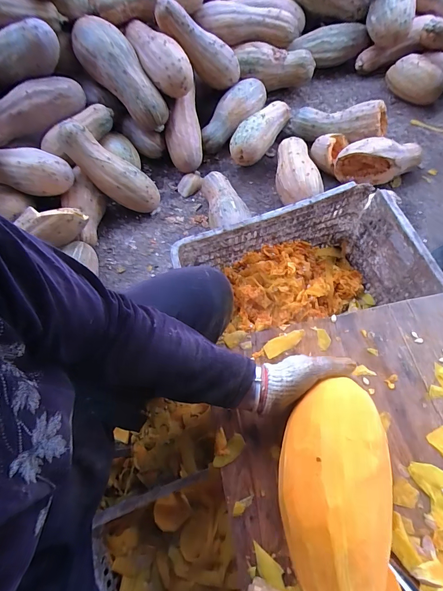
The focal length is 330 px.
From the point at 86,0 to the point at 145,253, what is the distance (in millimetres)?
714

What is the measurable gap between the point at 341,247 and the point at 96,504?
2.782 ft

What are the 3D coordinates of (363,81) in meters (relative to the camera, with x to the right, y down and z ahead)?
(0.553, -0.832, 1.269)

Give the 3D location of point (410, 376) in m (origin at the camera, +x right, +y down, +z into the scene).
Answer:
(0.287, 0.124, 0.497)

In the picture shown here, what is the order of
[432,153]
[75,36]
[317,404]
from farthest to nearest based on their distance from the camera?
[432,153] → [75,36] → [317,404]

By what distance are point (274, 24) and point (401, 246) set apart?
0.890 metres

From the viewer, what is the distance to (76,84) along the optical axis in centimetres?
92.4

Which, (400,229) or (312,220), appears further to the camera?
(312,220)

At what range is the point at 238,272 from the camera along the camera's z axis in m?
0.874

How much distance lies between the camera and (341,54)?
1.221m

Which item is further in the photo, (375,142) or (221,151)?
(221,151)

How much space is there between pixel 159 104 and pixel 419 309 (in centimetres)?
89.4

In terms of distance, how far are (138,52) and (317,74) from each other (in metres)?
0.715

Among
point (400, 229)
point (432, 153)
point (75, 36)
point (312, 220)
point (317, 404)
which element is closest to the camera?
point (317, 404)

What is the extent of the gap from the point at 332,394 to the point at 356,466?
0.079m

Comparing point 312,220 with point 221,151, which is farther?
point 221,151

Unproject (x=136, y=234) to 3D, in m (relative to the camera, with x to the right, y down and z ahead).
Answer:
(-0.269, -0.193, 1.034)

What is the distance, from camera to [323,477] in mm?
347

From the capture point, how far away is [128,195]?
95.2 cm

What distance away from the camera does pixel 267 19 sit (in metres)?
1.062

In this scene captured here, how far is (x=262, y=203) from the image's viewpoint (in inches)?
42.58

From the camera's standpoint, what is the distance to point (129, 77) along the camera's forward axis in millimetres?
925

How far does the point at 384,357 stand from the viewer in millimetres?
513
